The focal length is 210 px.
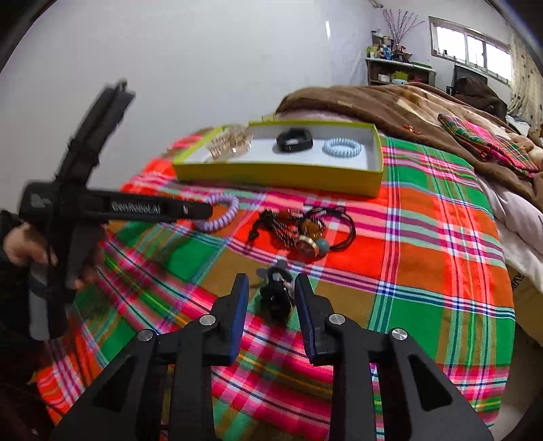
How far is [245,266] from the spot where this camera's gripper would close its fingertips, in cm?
4.4

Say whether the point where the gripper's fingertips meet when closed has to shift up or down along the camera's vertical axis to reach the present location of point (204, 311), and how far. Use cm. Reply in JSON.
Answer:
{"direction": "down", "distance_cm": 2.6}

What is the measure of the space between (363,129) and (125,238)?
37.7 centimetres

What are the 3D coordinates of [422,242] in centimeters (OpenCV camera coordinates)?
(13.4, 1.3, 14.8)

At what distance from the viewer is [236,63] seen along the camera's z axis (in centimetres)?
87.7

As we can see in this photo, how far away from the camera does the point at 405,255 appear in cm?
14.3

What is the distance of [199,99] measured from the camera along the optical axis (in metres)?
0.874

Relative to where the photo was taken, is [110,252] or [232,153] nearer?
[110,252]

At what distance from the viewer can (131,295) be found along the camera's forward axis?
0.526 feet

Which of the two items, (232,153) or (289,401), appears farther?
(232,153)

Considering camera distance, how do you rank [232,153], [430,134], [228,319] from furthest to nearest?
[430,134] > [232,153] > [228,319]

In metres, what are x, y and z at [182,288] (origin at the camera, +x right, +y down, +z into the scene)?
(-0.074, 0.051, 0.160)

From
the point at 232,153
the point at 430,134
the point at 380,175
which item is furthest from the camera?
the point at 430,134

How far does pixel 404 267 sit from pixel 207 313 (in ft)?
0.506

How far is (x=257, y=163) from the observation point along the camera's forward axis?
0.730 ft

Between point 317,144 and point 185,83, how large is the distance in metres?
0.890

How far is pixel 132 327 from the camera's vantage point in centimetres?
13.5

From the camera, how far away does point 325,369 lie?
4.02 inches

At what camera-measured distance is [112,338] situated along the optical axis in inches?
5.01

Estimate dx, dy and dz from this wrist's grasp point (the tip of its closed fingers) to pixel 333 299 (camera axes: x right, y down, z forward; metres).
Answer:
(0.043, 0.014, 0.006)

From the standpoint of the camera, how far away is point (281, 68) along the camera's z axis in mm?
1061

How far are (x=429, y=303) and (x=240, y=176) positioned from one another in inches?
9.24

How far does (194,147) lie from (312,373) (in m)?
0.343

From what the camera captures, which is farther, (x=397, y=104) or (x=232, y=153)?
(x=397, y=104)

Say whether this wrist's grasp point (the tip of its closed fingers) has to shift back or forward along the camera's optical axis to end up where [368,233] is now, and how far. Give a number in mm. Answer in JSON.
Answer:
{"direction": "forward", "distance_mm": 40}

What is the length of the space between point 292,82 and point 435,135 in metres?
1.125

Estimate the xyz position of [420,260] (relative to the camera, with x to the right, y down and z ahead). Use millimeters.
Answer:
(123, 26, 137)
